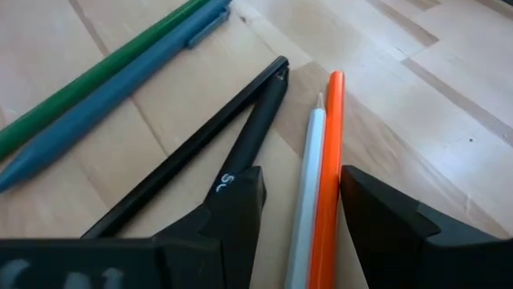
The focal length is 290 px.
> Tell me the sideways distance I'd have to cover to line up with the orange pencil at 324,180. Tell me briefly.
Just about 0.007 meters to the right.
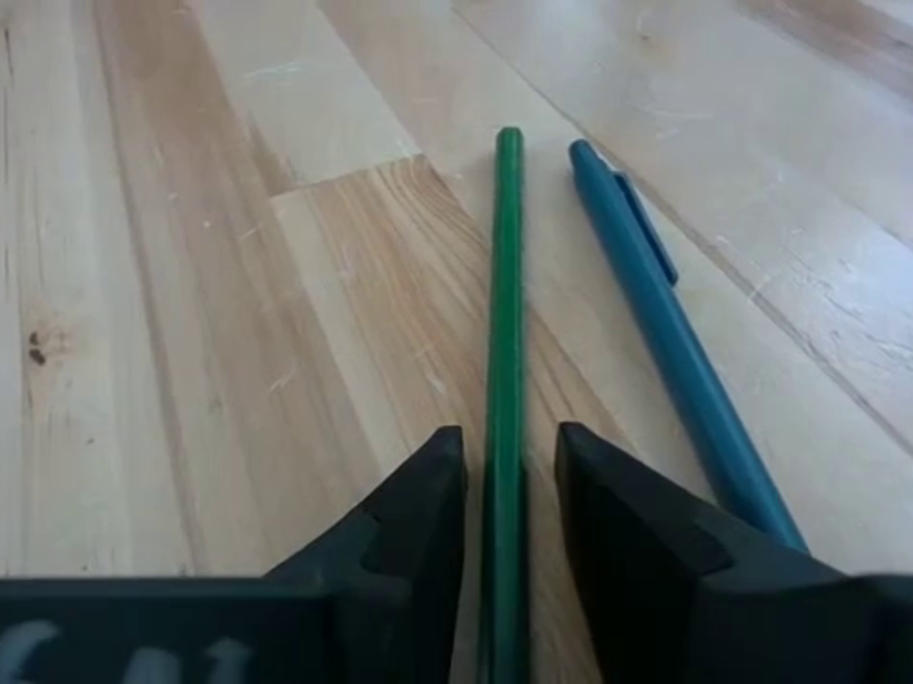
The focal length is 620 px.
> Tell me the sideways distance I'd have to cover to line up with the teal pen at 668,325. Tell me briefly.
Just about 0.025 meters to the right.
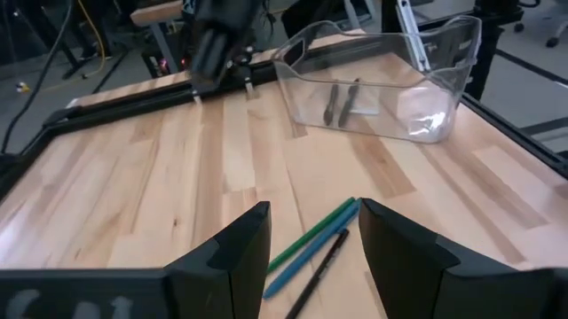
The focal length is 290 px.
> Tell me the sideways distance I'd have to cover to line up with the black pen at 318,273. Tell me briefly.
Just about 0.018 meters to the right.
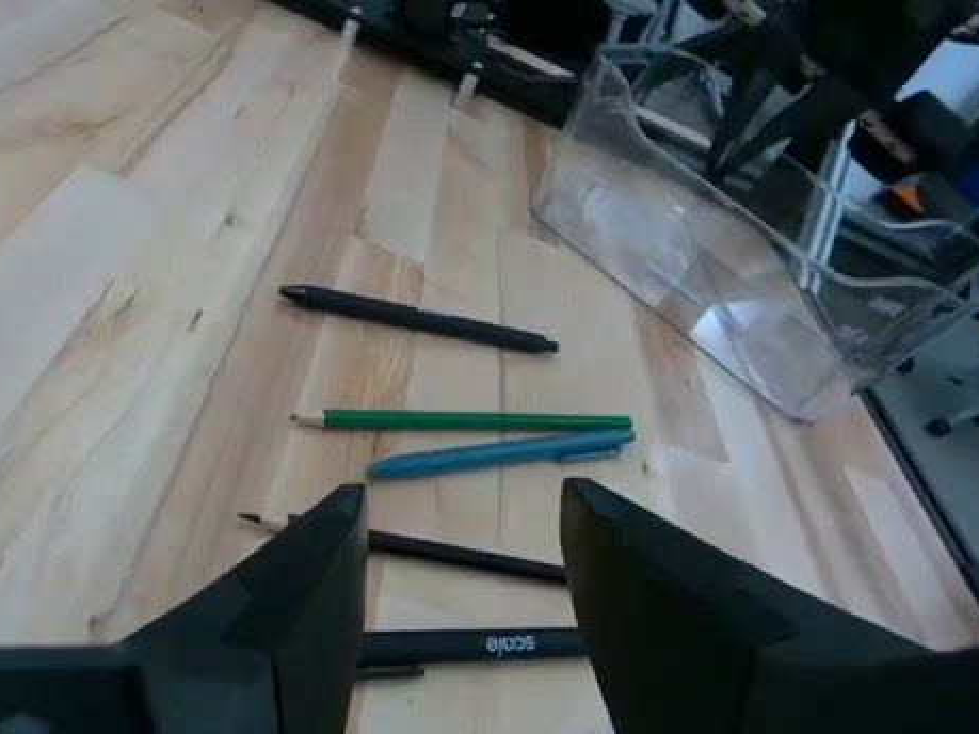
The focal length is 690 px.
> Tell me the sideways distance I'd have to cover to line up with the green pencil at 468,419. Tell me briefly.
Just about 0.020 meters to the right.
